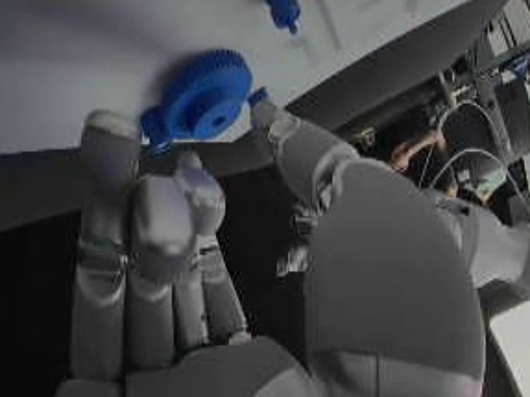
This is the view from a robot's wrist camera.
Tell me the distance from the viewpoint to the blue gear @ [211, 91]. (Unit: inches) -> 5.3
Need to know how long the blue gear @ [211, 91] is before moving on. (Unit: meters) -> 0.075
